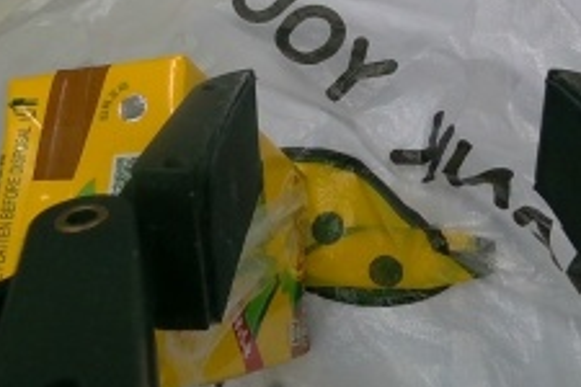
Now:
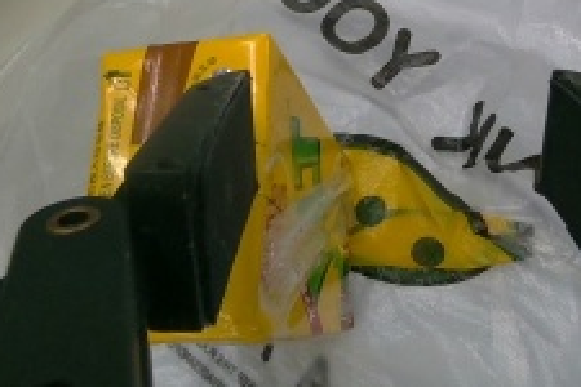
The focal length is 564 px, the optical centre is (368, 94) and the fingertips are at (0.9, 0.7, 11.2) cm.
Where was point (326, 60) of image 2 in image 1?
[281, 71]
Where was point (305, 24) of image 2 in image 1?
[259, 34]
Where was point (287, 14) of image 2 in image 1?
[241, 24]
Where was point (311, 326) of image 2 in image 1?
[245, 363]
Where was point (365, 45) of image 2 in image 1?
[320, 55]
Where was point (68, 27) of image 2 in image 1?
out of view
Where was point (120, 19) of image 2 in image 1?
[47, 37]
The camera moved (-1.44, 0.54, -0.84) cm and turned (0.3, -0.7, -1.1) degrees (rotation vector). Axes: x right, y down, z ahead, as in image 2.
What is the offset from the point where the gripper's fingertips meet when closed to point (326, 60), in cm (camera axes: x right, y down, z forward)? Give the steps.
Match in image 1: (281, 71)
Lens distortion: small
With the camera's turn undone = (281, 71) rotated by (-0.3, 0.7, 1.1) degrees = (288, 72)
Shift in x = 288 - 326 = -38 px
Pixels from centre = 288 - 368 = -80 px
Depth = (focal length * move right - pixels from centre * move ahead) / shift = (564 * (-1.44) - (-80) * (-0.84)) / (-38) = (-812.16 - 67.2) / (-38) = -879.36 / (-38) = 23.1 cm
Right of the camera = (x - centre x) * depth / focal length = (326 - 368) * 23.1 / 564 = -1.7 cm
Down from the camera = (y - centre y) * depth / focal length = (60 - 94) * 23.1 / 564 = -1.4 cm
From the fingertips = (right, down, depth) - fingertips = (-1.7, -1.4, 23.1) - (0.9, 0.7, 11.2) = (-2.6, -2.1, 11.9) cm
Between the fingers? no
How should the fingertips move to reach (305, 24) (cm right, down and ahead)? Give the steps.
Match in image 1: (259, 34)
Lens distortion: small
With the camera's turn undone = (259, 34) rotated by (-0.3, 0.7, 1.1) degrees = (267, 35)
Shift in x = 267 - 305 = -38 px
Pixels from centre = 267 - 368 = -101 px
Depth = (focal length * move right - pixels from centre * move ahead) / shift = (564 * (-1.44) - (-101) * (-0.84)) / (-38) = (-812.16 - 84.84) / (-38) = -897 / (-38) = 23.6 cm
Right of the camera = (x - centre x) * depth / focal length = (305 - 368) * 23.6 / 564 = -2.6 cm
Down from the camera = (y - centre y) * depth / focal length = (24 - 94) * 23.6 / 564 = -2.9 cm
From the fingertips = (right, down, depth) - fingertips = (-2.6, -2.9, 23.6) - (0.9, 0.7, 11.2) = (-3.5, -3.6, 12.4) cm
Between the fingers? no
